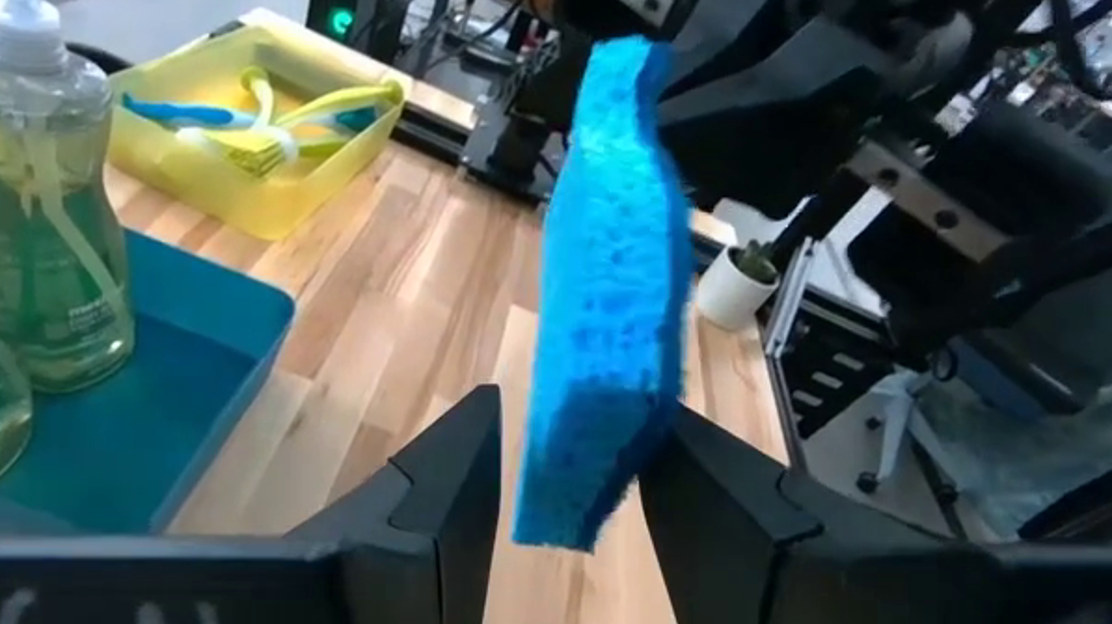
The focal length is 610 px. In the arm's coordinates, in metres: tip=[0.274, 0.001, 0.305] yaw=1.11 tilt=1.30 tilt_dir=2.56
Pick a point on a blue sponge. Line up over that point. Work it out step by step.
Blue sponge: at (611, 293)
Where the gripper would land: (579, 420)
Error right in the image ~ -0.010 m (measured in the arm's xy plane; from this camera angle, the point appears right of the landing spot)
Error up in the image ~ -0.007 m (measured in the arm's xy plane; from this camera angle, the point appears above the landing spot)
Image right, in the arm's axes = (cos(yaw), sin(yaw)) = (cos(1.11), sin(1.11)) = (0.445, 0.896)
Image up, in the arm's axes = (-sin(yaw), cos(yaw)) = (-0.896, 0.445)
Move = error right * image right + error up * image up = -0.010 * (0.445, 0.896) + (-0.007) * (-0.896, 0.445) = (0.002, -0.012) m
New position = tip + move = (0.274, 0.001) + (0.002, -0.012) = (0.276, -0.011) m
Distance to move = sqrt(0.002**2 + (-0.012)**2) = 0.012 m
Lined up already (within 0.02 m)? 0.012 < 0.02, so yes
